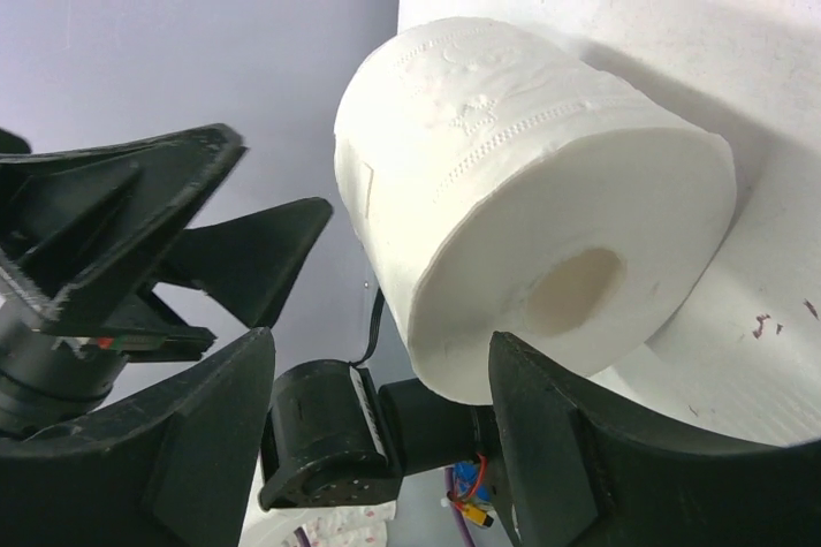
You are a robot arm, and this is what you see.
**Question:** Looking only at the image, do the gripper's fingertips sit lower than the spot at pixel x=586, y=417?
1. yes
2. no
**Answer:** 2. no

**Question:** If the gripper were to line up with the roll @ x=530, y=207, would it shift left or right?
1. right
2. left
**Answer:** 1. right

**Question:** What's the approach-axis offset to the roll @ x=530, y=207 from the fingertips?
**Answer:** 1.1 centimeters

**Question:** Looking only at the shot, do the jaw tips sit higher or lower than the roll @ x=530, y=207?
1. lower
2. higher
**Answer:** 1. lower

